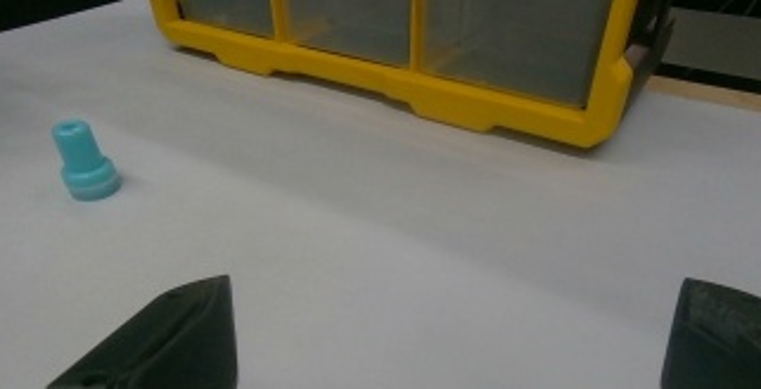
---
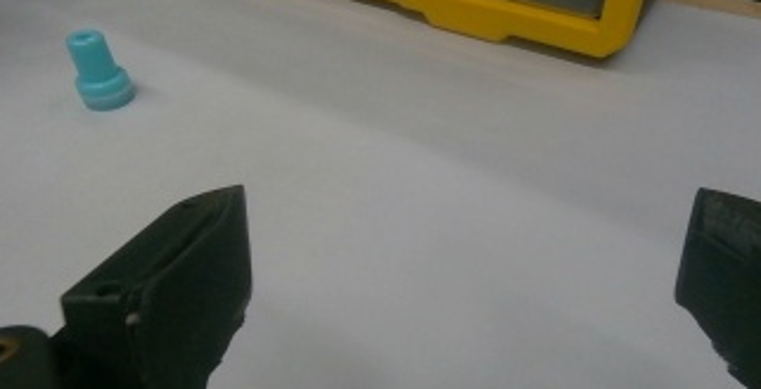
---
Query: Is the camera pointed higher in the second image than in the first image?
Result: no
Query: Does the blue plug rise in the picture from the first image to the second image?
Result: yes
